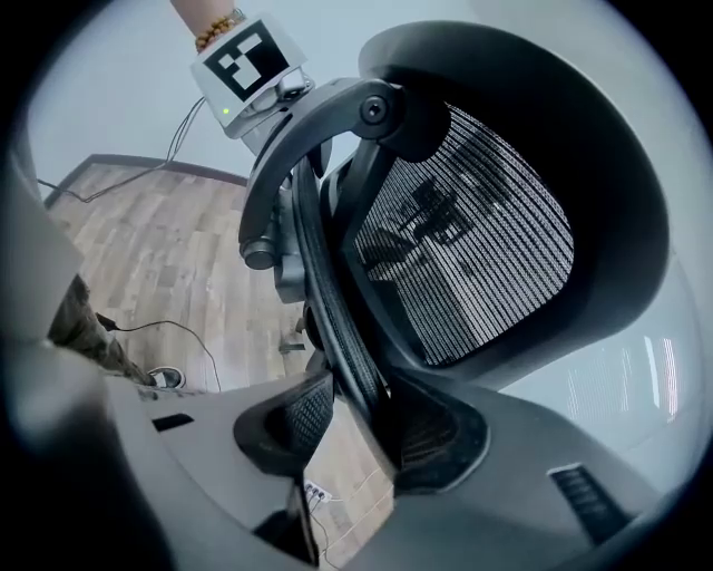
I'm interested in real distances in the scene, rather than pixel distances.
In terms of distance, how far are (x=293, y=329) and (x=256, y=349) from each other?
0.799 ft

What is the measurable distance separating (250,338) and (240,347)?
0.070 m

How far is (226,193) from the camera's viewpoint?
3.714 ft

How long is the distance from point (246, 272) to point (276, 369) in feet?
1.996

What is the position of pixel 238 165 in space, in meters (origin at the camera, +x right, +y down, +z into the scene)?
(-1.113, -1.116, 1.190)

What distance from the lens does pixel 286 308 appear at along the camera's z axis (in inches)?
39.42

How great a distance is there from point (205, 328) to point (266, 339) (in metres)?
0.323

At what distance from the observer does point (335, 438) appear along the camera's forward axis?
2.381ft

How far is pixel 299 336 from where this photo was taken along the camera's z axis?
0.954 metres

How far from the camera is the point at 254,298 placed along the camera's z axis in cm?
89.7

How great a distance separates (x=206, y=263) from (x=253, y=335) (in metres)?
0.518

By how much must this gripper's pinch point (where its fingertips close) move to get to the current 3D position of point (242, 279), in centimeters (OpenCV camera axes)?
(-69.1, -8.5, 79.7)

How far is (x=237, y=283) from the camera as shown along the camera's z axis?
87.3 centimetres

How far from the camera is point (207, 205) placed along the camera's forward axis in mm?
962

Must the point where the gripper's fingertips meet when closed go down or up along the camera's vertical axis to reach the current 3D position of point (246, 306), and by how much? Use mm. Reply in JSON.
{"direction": "down", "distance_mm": 69}

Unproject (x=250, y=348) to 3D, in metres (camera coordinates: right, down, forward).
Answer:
(-0.552, 0.328, 0.750)

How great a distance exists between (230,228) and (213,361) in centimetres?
89.6

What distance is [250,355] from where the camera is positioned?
0.733m

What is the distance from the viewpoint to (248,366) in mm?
701

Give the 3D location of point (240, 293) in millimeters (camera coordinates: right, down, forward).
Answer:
(-676, 53, 854)
